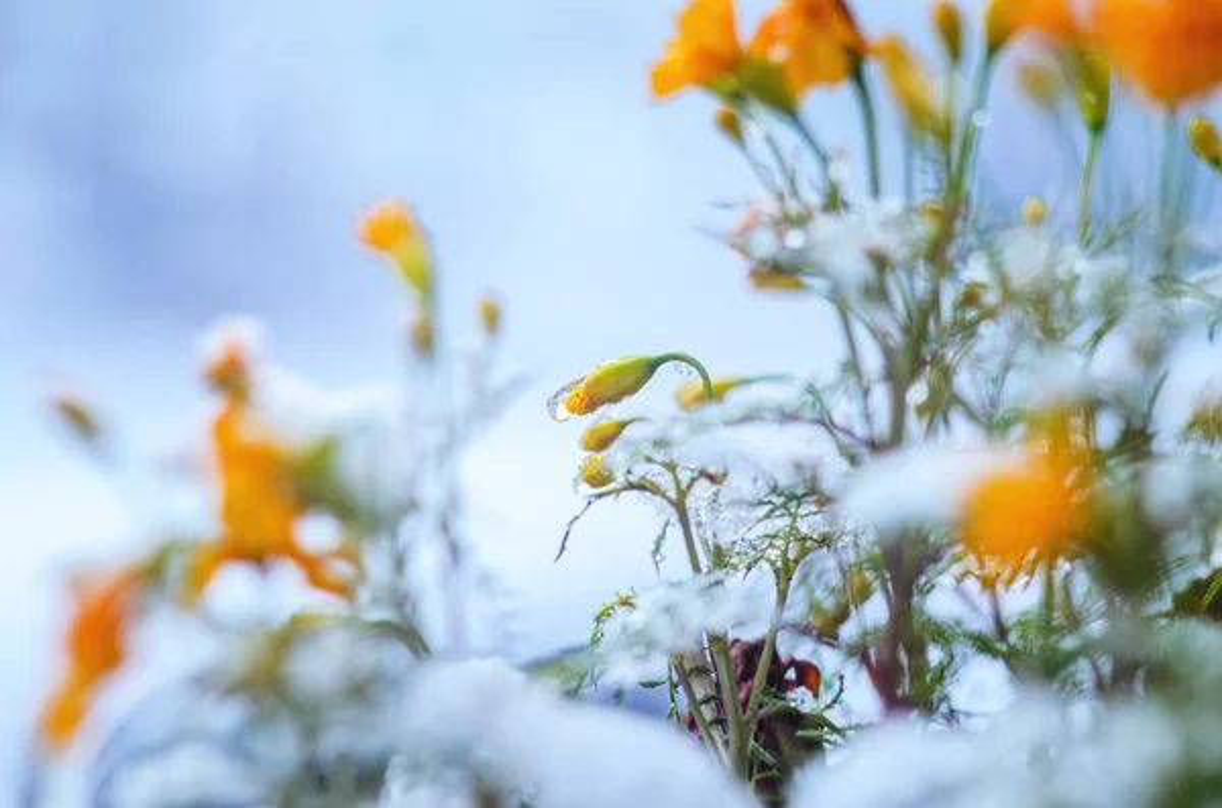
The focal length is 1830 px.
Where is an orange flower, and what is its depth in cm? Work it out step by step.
Pixel: (257, 507)
Edges: (229, 401), (310, 585)
Apparent size = √((310 - 229)² + (585 - 401)²) = 201 px
Actual size ≈ 2.8 cm
Depth = focal length · actual size / apparent size = 1830 · 2.8 / 201 = 25.5 cm
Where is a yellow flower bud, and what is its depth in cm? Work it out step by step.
Pixel: (603, 387)
Edges: (548, 410), (658, 361)
Apparent size = √((658 - 548)² + (410 - 361)²) = 120 px
Actual size ≈ 2.4 cm
Depth = focal length · actual size / apparent size = 1830 · 2.4 / 120 = 36.6 cm
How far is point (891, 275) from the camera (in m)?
0.369
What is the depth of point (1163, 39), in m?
0.318
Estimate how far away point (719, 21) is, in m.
0.371
